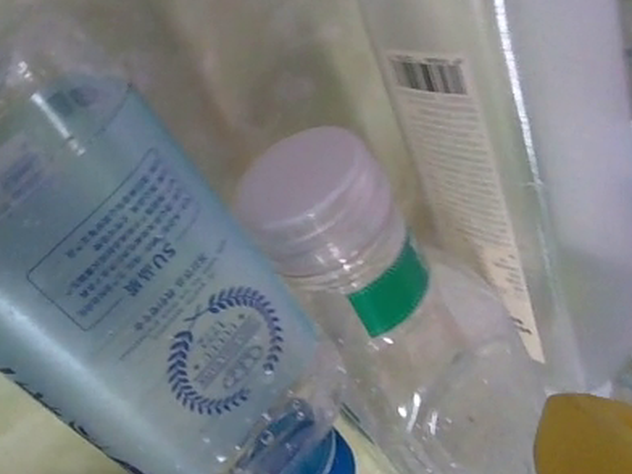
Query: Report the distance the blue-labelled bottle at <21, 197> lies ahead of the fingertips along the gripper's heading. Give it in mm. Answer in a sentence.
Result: Along where the gripper points, the separation between its tips and the blue-labelled bottle at <21, 197> is 23mm.
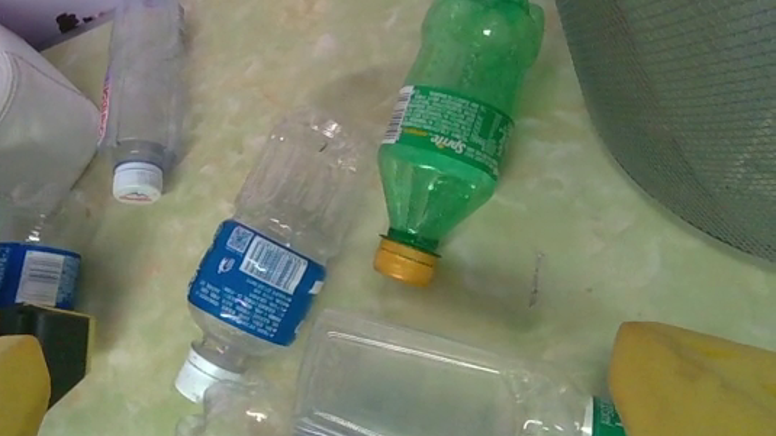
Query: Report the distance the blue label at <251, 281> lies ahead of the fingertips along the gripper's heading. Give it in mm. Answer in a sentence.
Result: Along where the gripper points, the separation between its tips and the blue label at <251, 281> is 151mm.
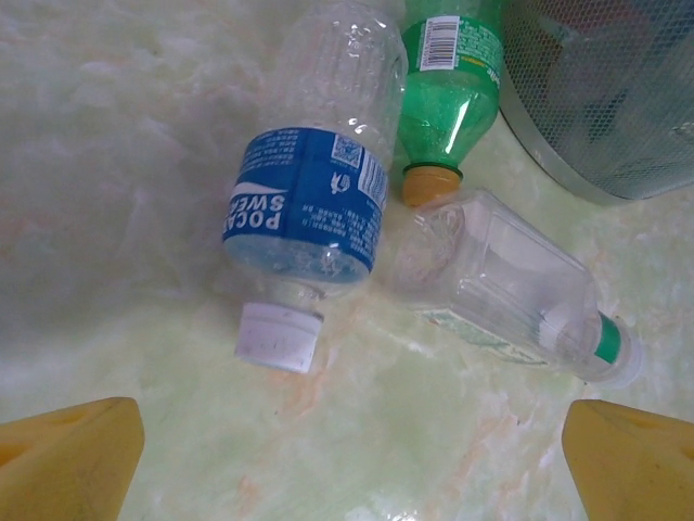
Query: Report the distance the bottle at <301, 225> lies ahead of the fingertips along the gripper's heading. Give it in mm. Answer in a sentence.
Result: Along where the gripper points, the separation between its tips and the bottle at <301, 225> is 67mm.
